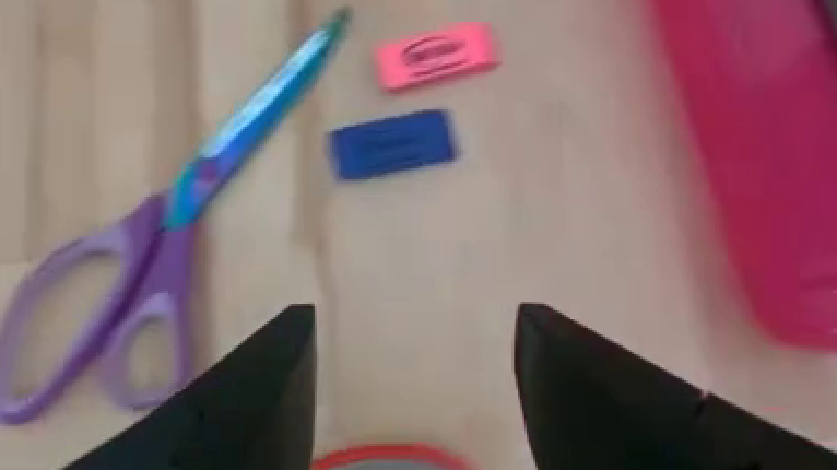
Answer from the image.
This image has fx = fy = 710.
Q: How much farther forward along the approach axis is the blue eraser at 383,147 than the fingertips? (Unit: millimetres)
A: 181 millimetres
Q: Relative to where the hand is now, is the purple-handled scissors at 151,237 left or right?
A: left
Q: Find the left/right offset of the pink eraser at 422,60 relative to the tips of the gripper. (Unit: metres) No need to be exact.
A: 0.02 metres right
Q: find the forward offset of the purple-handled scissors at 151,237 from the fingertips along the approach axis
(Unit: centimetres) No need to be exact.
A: 16 centimetres
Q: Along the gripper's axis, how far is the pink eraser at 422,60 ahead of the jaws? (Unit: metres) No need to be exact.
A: 0.20 metres
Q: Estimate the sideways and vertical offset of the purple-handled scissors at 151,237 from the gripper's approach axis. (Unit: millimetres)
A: 89 millimetres left; 53 millimetres down
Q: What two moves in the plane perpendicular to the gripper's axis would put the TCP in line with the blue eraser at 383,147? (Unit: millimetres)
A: 3 millimetres right; 21 millimetres down
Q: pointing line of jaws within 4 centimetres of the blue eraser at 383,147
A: yes
